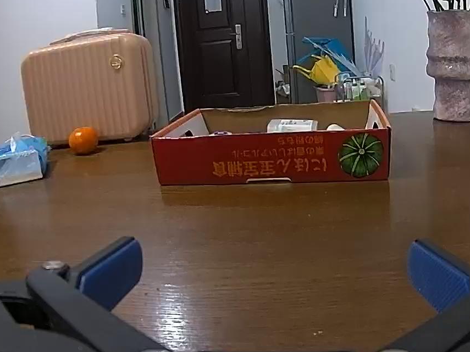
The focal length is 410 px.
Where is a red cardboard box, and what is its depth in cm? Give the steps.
Pixel: (188, 156)
Endpoints: (152, 149), (390, 139)
Span in the image = sqrt((390 - 152)^2 + (149 - 139)^2) = 238 px
True span: about 32.5 cm
Depth = focal length * true span / span in the image = 410 * 32.5 / 238 = 56.0 cm
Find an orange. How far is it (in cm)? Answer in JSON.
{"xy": [84, 138], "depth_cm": 78.2}
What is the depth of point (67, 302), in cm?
7.0
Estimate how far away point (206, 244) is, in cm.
40.2
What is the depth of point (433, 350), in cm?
5.8
